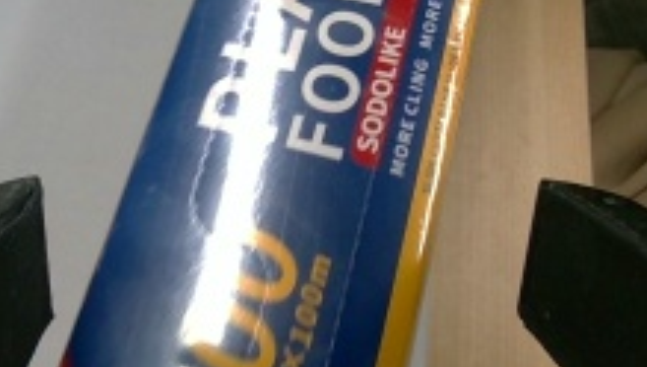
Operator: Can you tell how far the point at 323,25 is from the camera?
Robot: 120 mm
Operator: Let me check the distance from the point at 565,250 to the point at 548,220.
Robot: 6 mm
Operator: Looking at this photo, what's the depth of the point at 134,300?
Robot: 98 mm
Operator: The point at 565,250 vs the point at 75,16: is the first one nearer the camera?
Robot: yes
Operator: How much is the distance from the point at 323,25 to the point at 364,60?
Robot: 10 mm
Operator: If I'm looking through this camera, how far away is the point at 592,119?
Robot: 309 mm
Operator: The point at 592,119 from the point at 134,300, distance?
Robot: 262 mm
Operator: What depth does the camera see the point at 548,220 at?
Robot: 102 mm
